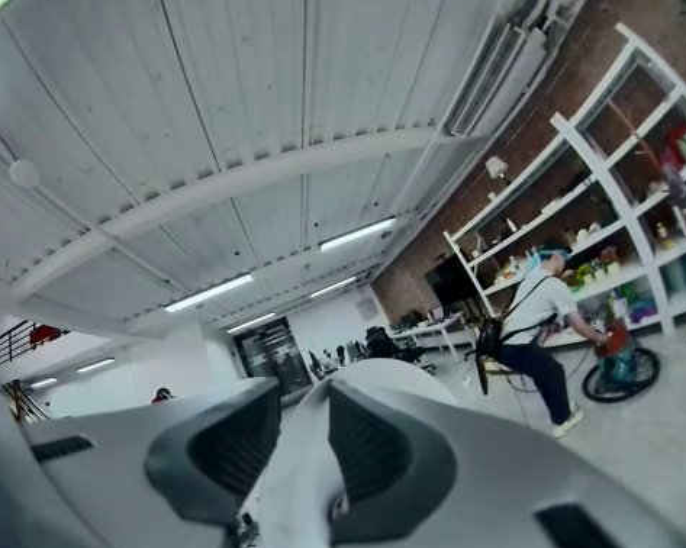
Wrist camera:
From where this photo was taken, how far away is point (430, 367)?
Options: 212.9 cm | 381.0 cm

381.0 cm

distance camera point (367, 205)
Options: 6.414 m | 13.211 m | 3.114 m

3.114 m

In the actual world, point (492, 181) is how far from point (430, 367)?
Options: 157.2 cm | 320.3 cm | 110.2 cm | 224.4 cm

320.3 cm

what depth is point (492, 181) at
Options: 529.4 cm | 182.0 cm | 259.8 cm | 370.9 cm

259.8 cm

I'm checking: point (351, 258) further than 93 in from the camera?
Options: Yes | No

Yes

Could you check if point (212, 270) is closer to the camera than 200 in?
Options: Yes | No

Yes

